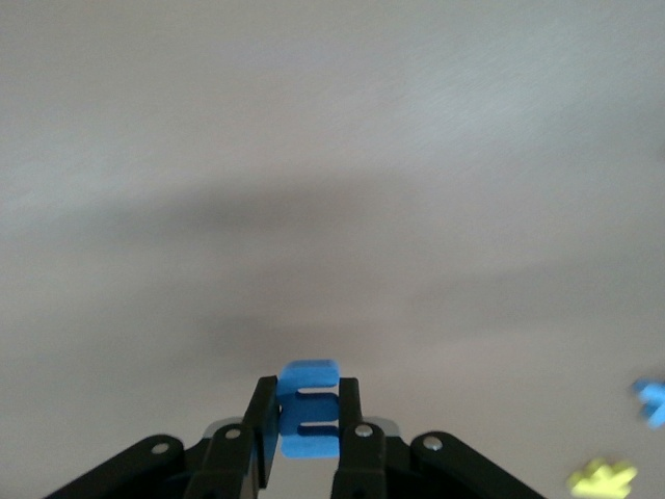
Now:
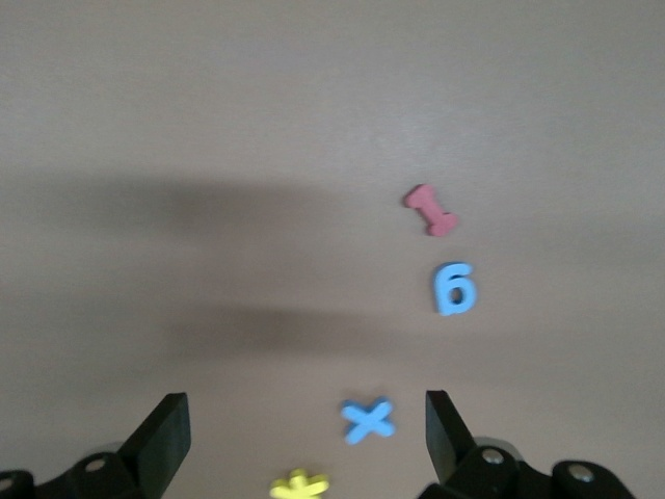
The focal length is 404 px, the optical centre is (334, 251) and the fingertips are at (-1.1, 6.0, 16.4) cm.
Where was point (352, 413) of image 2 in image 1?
[653, 392]
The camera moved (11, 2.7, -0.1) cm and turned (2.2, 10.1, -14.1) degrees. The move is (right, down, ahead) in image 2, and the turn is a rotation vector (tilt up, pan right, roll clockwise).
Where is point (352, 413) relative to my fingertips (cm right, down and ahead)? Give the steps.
Match in image 1: (653, 392)
Lens distortion: small
Corrected for the turn = (653, 392) rotated by (-2.2, -10.1, 14.1) degrees = (515, 453)
Shift in x = 515 - 352 = 163 px
Pixels from centre = 515 - 334 = 181 px
Depth = (focal length * move right - pixels from centre * move ahead) / shift = (404 * 11 - 181 * (-0.1)) / 163 = (4444 - (-18.1)) / 163 = 4462.1 / 163 = 27.4 cm
Right of the camera = (x - centre x) * depth / focal length = (352 - 334) * 27.4 / 404 = 1.2 cm
Down from the camera = (y - centre y) * depth / focal length = (413 - 251) * 27.4 / 404 = 11.0 cm
Offset = (right, down, depth) - fingertips = (1.2, 11.0, 27.4) - (-1.1, 6.0, 16.4) = (2.3, 5.0, 11.0) cm
If I closed now, would that point be between the fingertips? no
